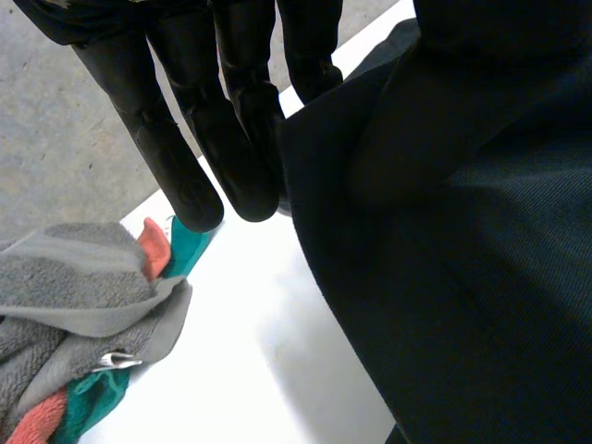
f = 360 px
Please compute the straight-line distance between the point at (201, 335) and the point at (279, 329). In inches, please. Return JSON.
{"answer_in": 2.8}
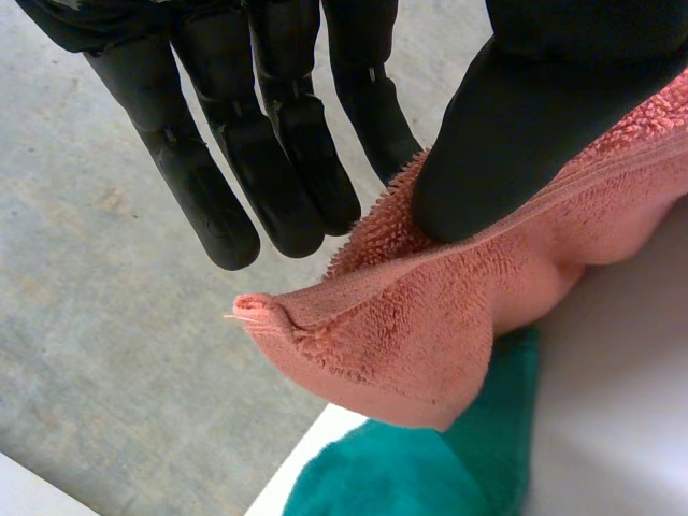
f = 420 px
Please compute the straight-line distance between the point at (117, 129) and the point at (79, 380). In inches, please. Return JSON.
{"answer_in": 13.1}
